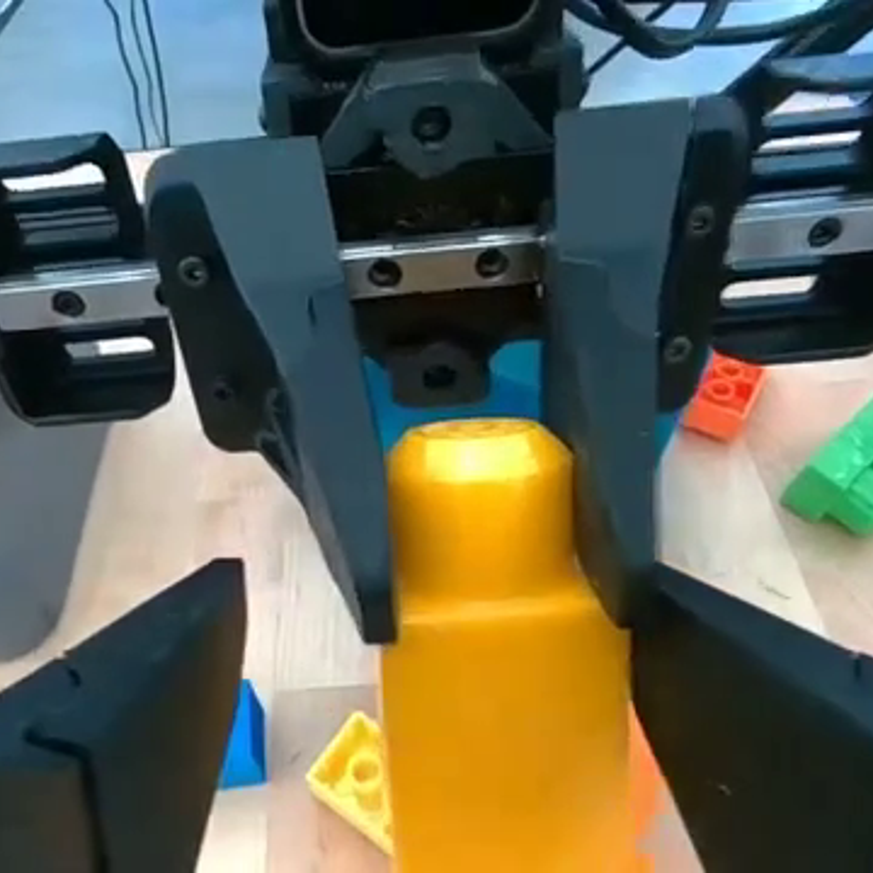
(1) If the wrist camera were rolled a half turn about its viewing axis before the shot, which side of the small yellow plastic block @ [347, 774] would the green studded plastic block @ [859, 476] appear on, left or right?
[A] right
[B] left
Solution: B
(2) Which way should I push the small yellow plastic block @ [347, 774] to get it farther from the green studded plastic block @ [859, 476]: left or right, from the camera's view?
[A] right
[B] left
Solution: B
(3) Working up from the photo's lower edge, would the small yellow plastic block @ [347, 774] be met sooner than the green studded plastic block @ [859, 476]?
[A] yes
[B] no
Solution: A
